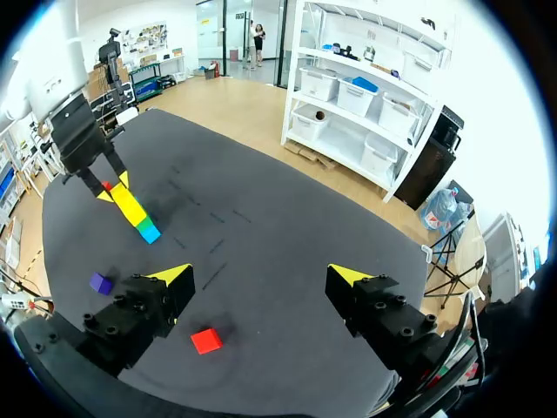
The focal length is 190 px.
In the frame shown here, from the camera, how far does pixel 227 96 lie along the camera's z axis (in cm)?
247.4

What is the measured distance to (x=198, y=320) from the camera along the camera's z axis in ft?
0.718

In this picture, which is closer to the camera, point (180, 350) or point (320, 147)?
point (180, 350)

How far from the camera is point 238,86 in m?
2.795

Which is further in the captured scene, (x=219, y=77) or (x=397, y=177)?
(x=219, y=77)

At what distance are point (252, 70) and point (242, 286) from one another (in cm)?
439.5

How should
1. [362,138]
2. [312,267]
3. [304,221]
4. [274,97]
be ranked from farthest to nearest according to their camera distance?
[274,97]
[362,138]
[304,221]
[312,267]

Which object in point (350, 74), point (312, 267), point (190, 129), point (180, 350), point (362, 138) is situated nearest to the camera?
point (180, 350)

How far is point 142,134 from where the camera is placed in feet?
1.725

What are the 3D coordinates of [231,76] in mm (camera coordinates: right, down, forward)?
(-786, -2816, 3317)

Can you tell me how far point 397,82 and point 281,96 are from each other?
213.9 centimetres

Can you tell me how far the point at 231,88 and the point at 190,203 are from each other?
3155 mm

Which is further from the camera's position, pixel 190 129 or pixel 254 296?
pixel 190 129

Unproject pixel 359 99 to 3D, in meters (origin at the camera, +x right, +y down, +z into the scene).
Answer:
(0.635, -0.720, 1.015)

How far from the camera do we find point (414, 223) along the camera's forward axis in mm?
1199

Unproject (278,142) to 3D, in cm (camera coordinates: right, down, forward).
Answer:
(11.2, -59.5, 172.7)

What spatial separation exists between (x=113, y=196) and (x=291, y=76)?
145.1 cm

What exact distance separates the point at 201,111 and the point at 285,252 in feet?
7.814

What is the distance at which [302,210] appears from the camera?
1.185 ft

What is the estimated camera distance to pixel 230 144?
0.489 meters

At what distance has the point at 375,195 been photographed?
4.493 feet

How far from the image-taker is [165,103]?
2334 mm

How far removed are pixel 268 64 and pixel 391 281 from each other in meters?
4.737
